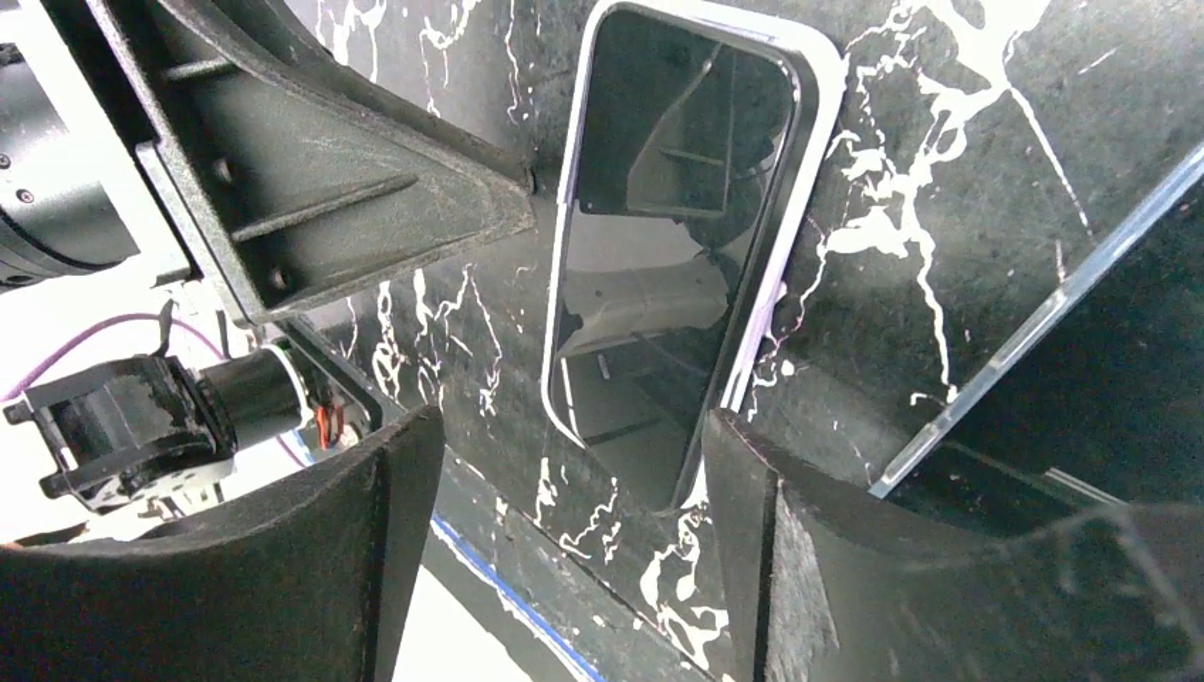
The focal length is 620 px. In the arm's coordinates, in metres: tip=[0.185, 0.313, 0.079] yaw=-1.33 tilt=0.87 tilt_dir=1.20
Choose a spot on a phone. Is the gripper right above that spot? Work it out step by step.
Phone: pixel (709, 93)
Spot straight below the gripper: (687, 358)
Offset right in the picture ≈ -0.002 m
Offset up in the picture ≈ 0.073 m
Picture right, in the arm's axes = (cos(yaw), sin(yaw)) = (cos(-1.33), sin(-1.33)) = (0.238, -0.971)
Picture up, in the arm's axes = (-sin(yaw), cos(yaw)) = (0.971, 0.238)
Move = offset right × picture right + offset up × picture up = -0.002 × (0.238, -0.971) + 0.073 × (0.971, 0.238) = (0.070, 0.019) m
New position = tip + move = (0.185, 0.313) + (0.070, 0.019) = (0.255, 0.332) m
Length of the move = √(0.070² + 0.019²) = 0.073 m
Lined up (within 0.02 m)? 0.073 ≥ 0.02, so no
